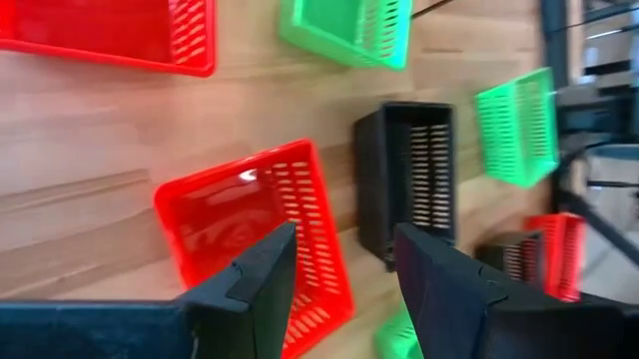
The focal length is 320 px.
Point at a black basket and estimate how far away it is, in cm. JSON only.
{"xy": [404, 139], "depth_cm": 37.5}
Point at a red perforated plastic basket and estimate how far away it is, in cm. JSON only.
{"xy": [562, 225], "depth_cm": 56.4}
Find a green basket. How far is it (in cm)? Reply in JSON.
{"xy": [531, 164], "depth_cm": 49.9}
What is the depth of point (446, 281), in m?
0.071
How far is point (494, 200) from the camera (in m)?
0.500
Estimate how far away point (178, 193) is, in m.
0.229
